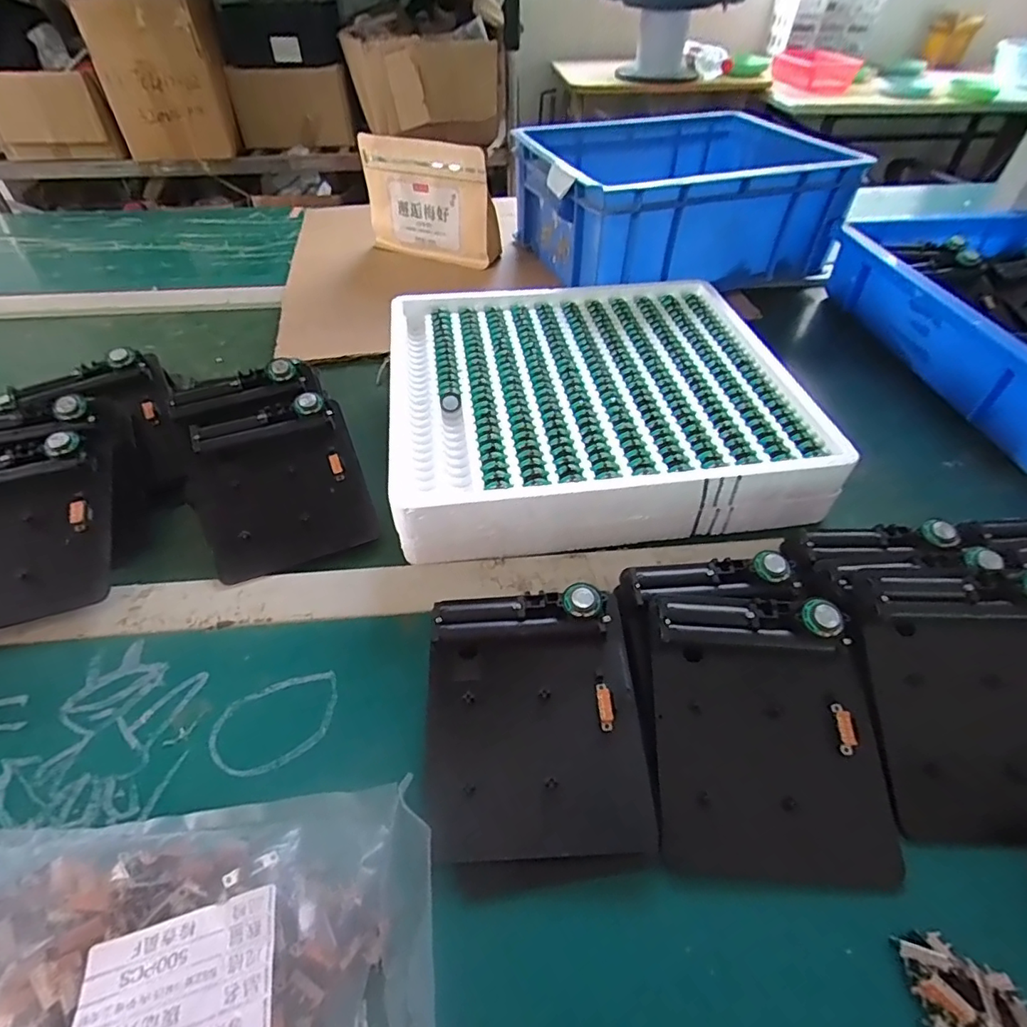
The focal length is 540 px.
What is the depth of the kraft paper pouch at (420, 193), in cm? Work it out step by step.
Edges: (369, 206), (495, 207)
Actual span ≈ 15.6 cm
Apparent span = √((495 - 369)² + (207 - 206)²) = 126 px
Distance from the camera = focal length · actual span / apparent span = 540 · 15.6 / 126 = 66.9 cm
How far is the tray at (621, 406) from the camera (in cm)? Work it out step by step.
Edges: (387, 476), (858, 453)
Actual span ≈ 40.7 cm
Apparent span = √((858 - 387)² + (476 - 453)²) = 472 px
Distance from the camera = focal length · actual span / apparent span = 540 · 40.7 / 472 = 46.6 cm
